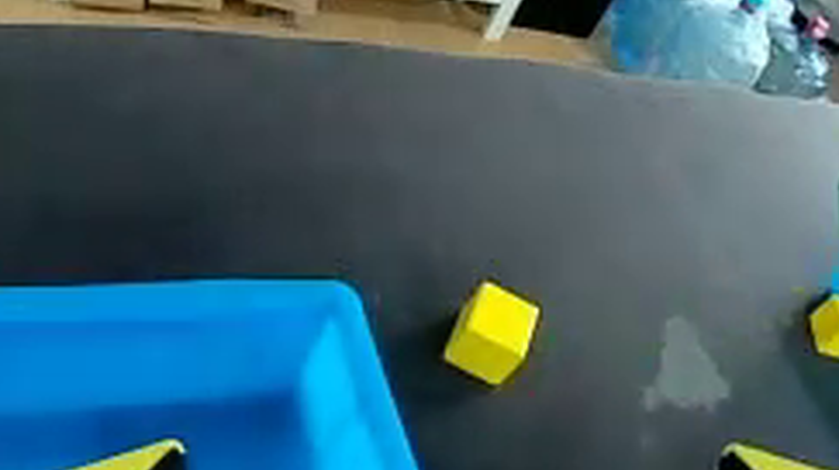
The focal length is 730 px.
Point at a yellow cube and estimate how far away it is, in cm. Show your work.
Position in the image: (492, 340)
Edge pixels: (472, 375), (512, 295)
Apparent size = sqrt((512 - 472)^2 + (375 - 295)^2) = 89 px
True size: about 4.2 cm
Distance from the camera = focal length * true size / apparent size = 730 * 4.2 / 89 = 34.4 cm
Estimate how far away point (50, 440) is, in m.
0.233
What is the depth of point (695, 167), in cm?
53.5
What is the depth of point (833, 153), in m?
0.670
